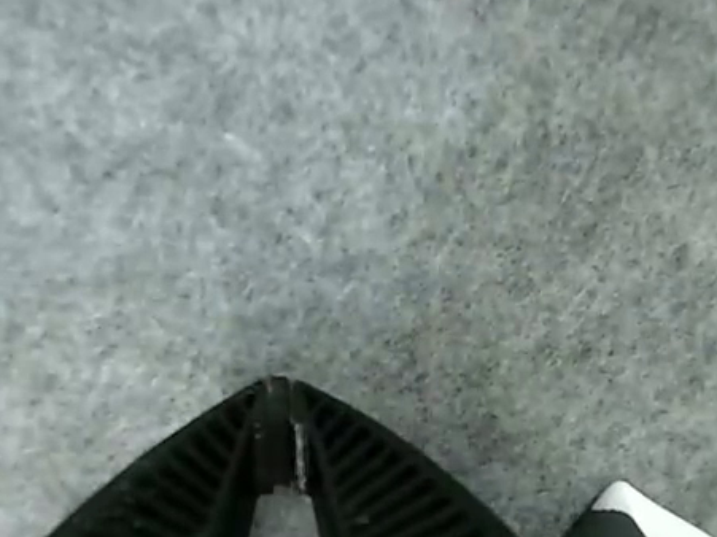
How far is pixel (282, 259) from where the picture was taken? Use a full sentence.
Pixel (282, 259) is at a depth of 11.4 centimeters.

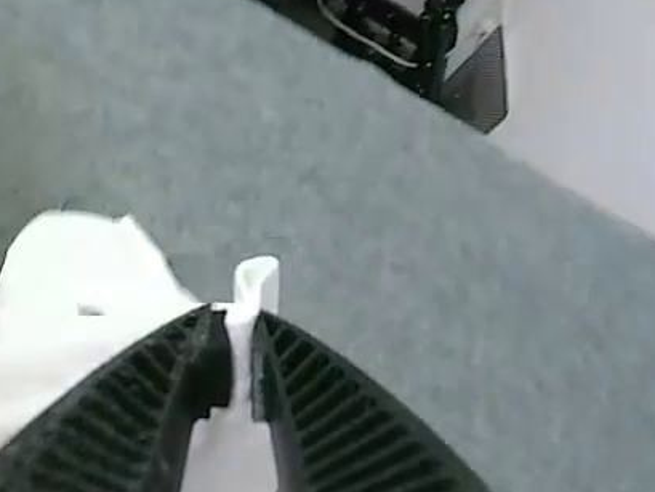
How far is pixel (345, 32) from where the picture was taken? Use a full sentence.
Pixel (345, 32) is at a depth of 142.0 centimeters.

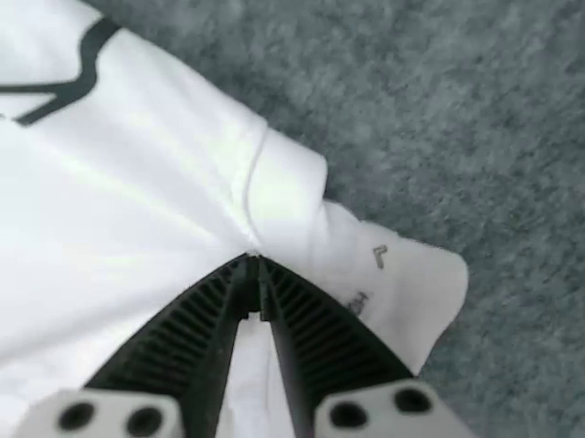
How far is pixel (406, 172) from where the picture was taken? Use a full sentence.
Pixel (406, 172) is at a depth of 11.1 centimeters.

